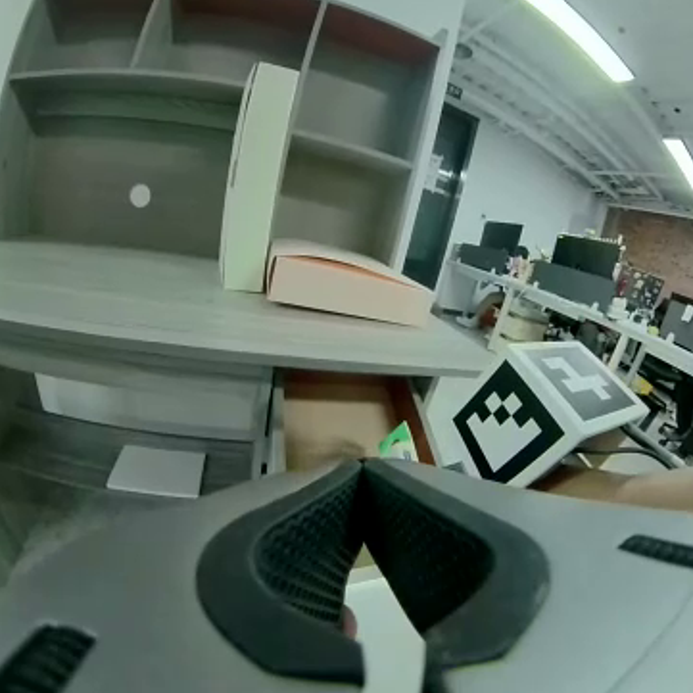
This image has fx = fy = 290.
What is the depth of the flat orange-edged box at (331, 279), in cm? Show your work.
Actual size ≈ 24.6 cm
Opposite edges: (266, 268), (433, 297)
Size in the image = √((433 − 266)² + (297 − 268)²) = 169 px
Depth = focal length × actual size ÷ size in the image = 290 × 24.6 ÷ 169 = 42.2 cm
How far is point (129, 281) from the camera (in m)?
0.34
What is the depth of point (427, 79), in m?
0.51
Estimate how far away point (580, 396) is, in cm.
11.7
